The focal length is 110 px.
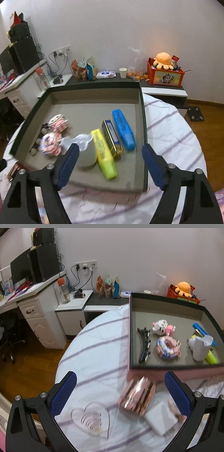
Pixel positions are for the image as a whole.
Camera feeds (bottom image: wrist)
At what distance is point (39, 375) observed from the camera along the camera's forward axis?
92.0cm

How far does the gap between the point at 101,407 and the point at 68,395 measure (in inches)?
3.58

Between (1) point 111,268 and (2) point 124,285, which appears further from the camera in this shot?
(2) point 124,285

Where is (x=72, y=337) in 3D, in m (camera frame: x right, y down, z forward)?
(-0.465, -0.032, 1.195)

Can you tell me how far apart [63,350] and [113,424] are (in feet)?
3.802

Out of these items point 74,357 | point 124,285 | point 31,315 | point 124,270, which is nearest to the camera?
point 74,357

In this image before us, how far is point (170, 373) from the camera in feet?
0.309

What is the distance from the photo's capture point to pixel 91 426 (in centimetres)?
12.7

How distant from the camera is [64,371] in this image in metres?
0.197

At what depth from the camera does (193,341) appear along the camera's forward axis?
0.194 m

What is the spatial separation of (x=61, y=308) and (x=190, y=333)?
1.010 meters

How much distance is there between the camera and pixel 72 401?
0.155 m

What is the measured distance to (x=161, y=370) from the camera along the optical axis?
0.142 meters

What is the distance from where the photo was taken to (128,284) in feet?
3.367

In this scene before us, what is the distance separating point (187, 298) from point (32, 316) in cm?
148.0

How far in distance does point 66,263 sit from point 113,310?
1.074 m

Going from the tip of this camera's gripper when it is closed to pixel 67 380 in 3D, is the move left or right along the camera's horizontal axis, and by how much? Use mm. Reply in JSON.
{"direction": "left", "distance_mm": 51}

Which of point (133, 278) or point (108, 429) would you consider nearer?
point (108, 429)

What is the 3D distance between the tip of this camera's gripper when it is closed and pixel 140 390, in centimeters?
4.7

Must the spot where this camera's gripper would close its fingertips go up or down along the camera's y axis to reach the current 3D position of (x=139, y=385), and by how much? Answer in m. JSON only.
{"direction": "down", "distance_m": 0.029}

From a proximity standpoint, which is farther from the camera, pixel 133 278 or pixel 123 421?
pixel 133 278

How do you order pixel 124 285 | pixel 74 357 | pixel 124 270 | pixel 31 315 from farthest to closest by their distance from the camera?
pixel 124 285 → pixel 124 270 → pixel 31 315 → pixel 74 357

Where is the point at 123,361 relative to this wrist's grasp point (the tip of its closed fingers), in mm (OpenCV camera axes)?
(14, 7, 79)

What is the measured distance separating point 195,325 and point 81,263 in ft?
3.779

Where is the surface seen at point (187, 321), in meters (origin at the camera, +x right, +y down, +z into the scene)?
(0.254, -0.065, 0.289)

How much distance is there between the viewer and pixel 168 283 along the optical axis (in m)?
0.910

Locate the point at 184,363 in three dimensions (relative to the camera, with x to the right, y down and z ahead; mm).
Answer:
(160, 51, 192)
